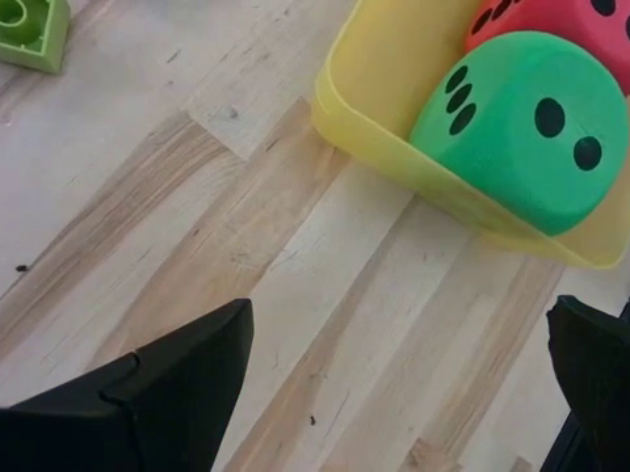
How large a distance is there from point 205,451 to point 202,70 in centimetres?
19.4

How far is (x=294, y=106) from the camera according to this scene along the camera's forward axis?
0.24 metres

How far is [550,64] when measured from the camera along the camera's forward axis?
0.577 ft

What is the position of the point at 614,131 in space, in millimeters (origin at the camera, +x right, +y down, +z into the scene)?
(141, -49, 185)

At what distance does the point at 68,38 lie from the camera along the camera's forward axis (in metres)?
0.21

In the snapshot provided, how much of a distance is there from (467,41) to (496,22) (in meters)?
0.03

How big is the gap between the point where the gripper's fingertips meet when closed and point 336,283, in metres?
0.13

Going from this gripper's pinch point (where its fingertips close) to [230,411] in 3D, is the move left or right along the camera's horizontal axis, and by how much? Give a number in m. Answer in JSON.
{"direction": "left", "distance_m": 0.040}

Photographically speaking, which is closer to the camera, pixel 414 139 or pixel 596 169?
pixel 596 169

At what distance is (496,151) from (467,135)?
14 mm

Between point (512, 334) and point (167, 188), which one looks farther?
point (512, 334)

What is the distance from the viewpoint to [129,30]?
21.8 centimetres

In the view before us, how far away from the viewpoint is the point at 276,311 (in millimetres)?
233

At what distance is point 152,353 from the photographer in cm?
7.8

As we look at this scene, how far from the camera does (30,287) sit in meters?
0.21

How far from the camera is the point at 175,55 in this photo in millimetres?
223

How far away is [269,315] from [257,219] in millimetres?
52

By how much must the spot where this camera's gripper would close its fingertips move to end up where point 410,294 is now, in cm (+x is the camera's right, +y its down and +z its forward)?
(3.6, 1.5, 14.5)

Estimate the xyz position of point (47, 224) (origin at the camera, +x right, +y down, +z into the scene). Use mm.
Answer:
(-122, -5, 209)

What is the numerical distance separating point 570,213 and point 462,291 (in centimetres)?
9.2

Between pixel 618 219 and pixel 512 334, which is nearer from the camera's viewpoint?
pixel 618 219

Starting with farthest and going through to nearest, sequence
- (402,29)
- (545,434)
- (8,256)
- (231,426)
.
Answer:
1. (545,434)
2. (402,29)
3. (231,426)
4. (8,256)

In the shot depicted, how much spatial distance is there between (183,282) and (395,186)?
129 mm

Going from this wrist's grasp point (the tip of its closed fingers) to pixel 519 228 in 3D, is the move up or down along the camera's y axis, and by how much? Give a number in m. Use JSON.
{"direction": "up", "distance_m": 0.024}

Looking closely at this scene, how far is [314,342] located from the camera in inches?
9.37

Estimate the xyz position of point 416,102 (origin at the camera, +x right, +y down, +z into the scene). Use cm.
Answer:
(6.2, -8.1, 25.4)

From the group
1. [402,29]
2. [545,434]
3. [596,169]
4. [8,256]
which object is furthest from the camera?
[545,434]
